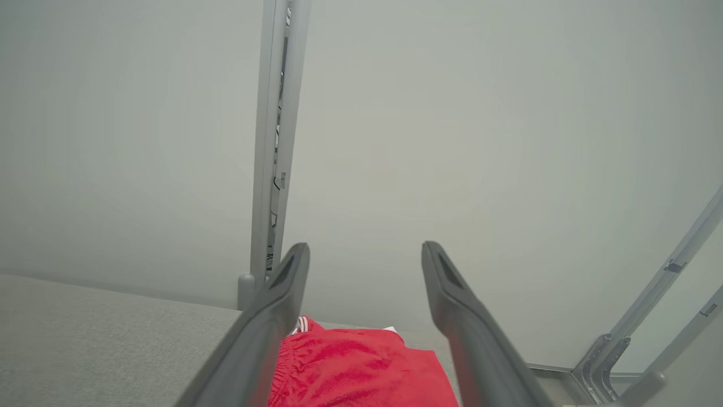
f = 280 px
please estimate depth for the point at column 155, row 186
approximately 0.574 meters
How far away from the viewer does the point at column 166, row 362 sit?
approximately 0.295 meters
For this image, determine the depth of the point at column 662, row 134.
approximately 0.529 meters
